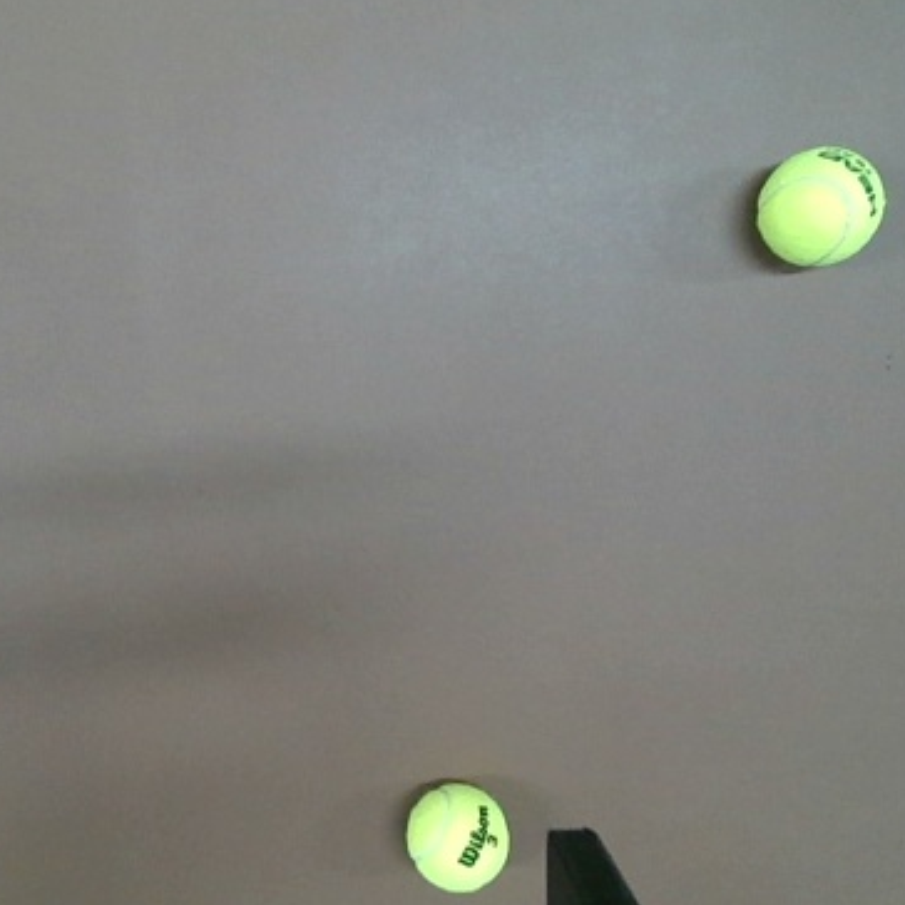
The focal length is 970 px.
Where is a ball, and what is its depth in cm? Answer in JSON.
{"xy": [458, 841], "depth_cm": 62.3}
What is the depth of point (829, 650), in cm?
64.3
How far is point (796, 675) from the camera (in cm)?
64.7
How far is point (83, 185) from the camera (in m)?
0.599
